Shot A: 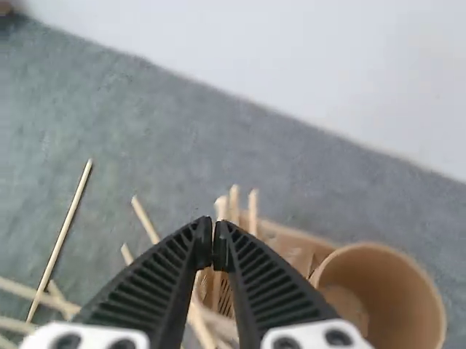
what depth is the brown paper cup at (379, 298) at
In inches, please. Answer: 9.9 inches from the camera.
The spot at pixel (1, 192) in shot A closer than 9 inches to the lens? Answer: No.
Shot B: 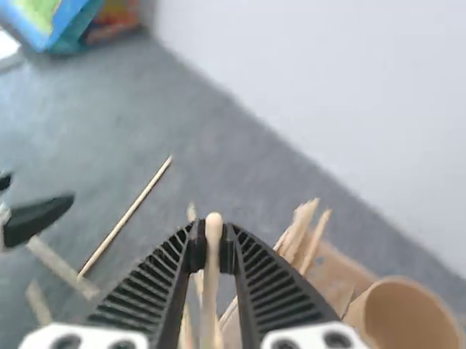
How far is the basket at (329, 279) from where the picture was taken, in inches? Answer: Depth: 11.8 inches.
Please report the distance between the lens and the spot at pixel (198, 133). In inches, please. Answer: Approximately 20.6 inches.
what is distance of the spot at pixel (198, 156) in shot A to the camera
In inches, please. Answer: It's roughly 17.2 inches from the lens.
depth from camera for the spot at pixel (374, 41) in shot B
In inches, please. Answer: The camera is 16.1 inches from the spot at pixel (374, 41) in shot B.
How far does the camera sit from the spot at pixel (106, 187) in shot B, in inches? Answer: Approximately 16.8 inches.
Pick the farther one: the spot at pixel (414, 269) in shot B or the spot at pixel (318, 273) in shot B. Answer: The spot at pixel (414, 269) in shot B is the more distant one.
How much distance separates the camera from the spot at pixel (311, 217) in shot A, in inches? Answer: I'd estimate 16.3 inches.
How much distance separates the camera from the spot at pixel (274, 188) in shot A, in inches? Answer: Roughly 16.8 inches.
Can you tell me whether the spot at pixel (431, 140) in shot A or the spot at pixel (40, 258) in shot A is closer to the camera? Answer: I'd say the spot at pixel (40, 258) in shot A.
